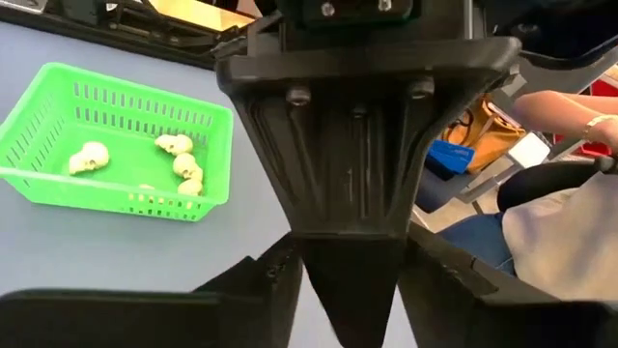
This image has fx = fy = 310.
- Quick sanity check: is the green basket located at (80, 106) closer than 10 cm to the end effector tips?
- no
